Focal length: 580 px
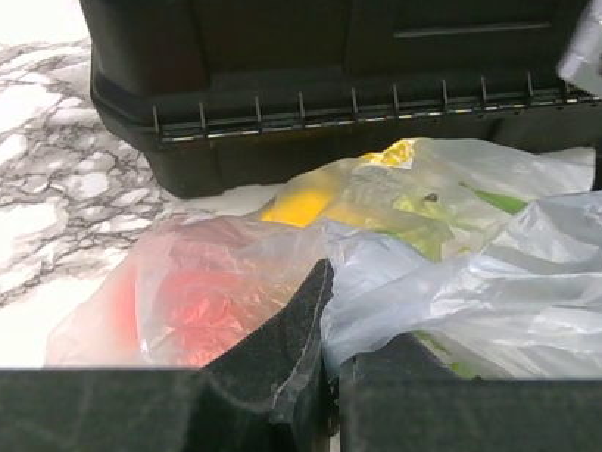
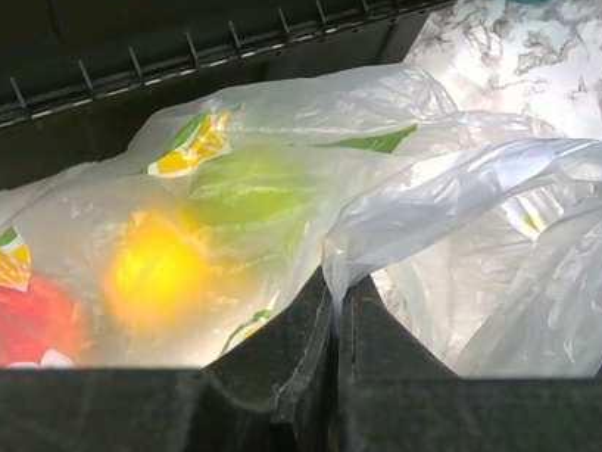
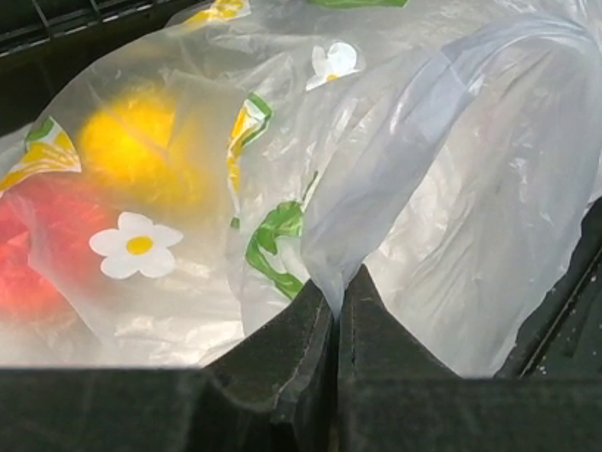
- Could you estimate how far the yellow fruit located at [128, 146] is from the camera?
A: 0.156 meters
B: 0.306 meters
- B
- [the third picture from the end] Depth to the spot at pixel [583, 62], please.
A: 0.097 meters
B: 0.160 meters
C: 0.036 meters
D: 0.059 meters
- B
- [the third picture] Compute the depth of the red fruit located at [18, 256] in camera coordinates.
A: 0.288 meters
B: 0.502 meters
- A
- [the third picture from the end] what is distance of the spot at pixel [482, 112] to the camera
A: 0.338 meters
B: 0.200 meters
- A
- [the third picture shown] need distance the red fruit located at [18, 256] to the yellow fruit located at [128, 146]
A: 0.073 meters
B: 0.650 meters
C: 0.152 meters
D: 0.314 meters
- A
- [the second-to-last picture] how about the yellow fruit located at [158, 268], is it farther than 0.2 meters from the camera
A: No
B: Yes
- B
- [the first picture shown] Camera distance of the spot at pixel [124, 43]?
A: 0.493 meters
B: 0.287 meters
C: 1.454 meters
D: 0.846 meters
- B
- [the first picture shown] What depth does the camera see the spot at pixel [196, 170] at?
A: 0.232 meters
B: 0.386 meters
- B
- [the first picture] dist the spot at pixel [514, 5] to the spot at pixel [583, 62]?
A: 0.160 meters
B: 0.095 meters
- A
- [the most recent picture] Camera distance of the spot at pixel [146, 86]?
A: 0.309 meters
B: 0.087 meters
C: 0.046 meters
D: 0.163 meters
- A
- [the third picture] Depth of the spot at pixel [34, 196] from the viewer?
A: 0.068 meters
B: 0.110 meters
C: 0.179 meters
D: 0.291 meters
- D
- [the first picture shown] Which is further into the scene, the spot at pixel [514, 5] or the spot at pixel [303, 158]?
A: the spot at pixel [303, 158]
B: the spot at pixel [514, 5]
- A
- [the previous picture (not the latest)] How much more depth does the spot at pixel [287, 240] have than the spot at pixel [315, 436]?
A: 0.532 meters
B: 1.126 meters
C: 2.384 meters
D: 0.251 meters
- D
